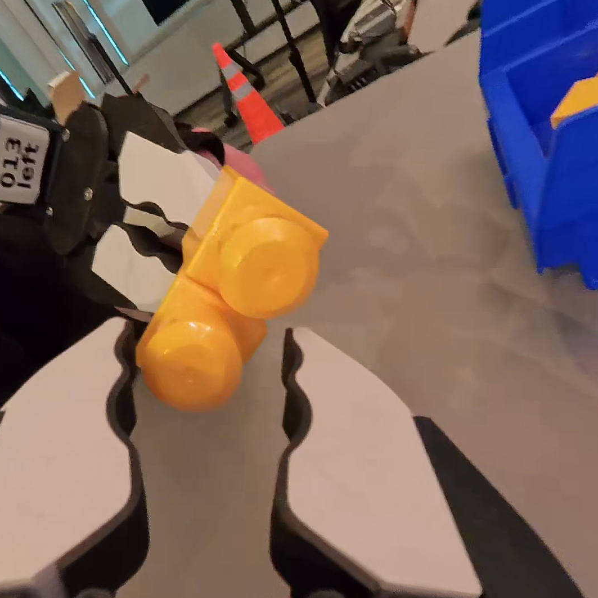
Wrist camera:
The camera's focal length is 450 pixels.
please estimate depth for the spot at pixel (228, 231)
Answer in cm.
12.6 cm.
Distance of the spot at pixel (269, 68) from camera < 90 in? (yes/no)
No.
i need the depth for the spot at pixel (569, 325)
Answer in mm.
257 mm.
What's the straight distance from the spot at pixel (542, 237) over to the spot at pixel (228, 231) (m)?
0.173 m.
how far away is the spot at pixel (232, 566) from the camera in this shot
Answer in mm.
224 mm.
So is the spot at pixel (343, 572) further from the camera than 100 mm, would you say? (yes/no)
No.
